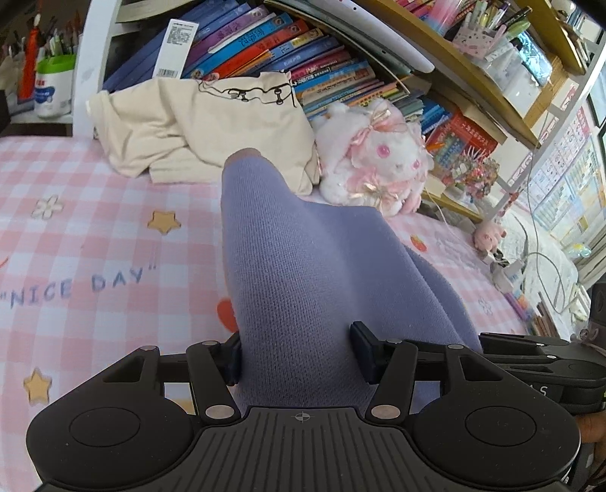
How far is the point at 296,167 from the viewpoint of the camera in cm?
38.7

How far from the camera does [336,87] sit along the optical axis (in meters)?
0.421

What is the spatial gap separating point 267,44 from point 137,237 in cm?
34.5

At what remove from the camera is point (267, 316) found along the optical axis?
0.122 m

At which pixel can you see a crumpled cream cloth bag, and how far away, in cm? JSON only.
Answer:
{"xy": [212, 125], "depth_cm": 32.7}

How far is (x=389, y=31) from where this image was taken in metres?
0.274

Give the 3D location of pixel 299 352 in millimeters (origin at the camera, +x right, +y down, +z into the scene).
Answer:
(-2, 38, 115)

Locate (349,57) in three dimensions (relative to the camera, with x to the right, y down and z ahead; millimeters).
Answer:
(74, -335, 372)

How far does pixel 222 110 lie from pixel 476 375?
388 mm

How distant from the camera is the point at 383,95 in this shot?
17.77 inches

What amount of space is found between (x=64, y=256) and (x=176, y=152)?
0.624 feet

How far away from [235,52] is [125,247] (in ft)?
1.093

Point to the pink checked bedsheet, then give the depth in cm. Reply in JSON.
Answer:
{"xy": [76, 235], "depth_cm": 20.1}

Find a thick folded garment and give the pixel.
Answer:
[303, 273]

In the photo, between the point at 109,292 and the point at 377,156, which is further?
the point at 377,156

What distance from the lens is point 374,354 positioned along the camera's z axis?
0.105 m

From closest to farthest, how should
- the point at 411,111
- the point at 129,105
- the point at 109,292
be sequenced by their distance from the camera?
the point at 109,292 → the point at 129,105 → the point at 411,111

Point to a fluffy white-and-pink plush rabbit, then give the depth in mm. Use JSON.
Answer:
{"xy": [378, 159], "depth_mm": 373}

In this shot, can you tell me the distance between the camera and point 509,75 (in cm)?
33.7

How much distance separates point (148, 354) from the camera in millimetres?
84

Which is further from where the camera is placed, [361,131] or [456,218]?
[456,218]
